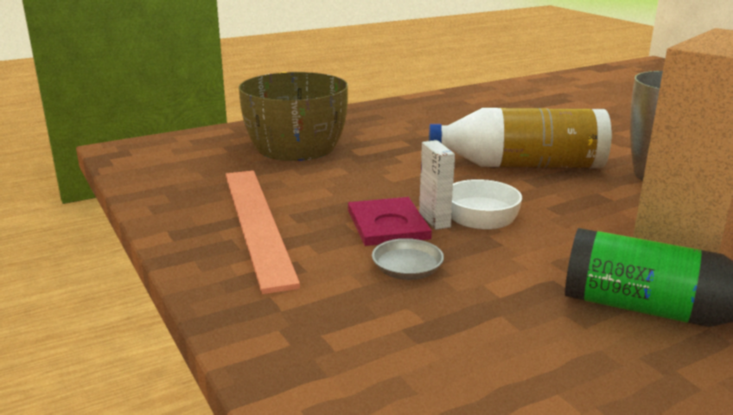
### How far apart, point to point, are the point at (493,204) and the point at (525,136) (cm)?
11.1

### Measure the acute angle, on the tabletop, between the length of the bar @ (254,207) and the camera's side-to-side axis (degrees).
73

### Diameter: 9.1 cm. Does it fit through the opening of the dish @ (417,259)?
no

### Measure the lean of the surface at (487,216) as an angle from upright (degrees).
6

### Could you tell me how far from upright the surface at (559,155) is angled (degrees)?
15

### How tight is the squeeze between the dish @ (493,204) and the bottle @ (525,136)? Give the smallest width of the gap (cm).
6.8

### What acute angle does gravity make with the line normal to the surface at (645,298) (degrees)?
82

